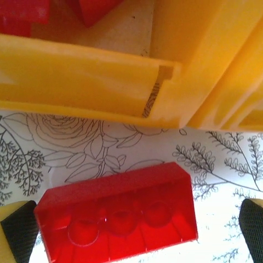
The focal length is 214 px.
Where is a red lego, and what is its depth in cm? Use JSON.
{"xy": [120, 210], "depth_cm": 8.7}
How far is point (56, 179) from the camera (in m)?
0.105
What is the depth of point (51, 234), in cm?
8.4
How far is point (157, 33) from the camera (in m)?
0.087
